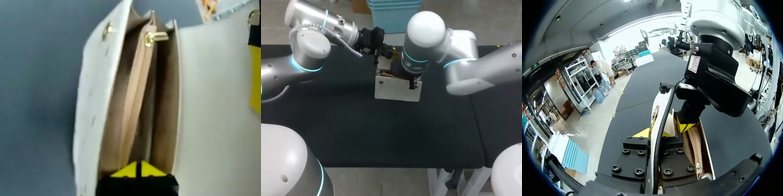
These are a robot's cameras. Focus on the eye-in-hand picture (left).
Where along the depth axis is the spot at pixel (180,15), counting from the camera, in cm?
33.2cm
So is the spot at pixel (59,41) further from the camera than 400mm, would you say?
no
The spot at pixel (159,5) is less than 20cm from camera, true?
no
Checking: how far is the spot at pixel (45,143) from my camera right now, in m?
0.147m
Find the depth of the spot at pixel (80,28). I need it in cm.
19.3cm
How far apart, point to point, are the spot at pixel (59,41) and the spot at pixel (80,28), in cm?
4.4cm
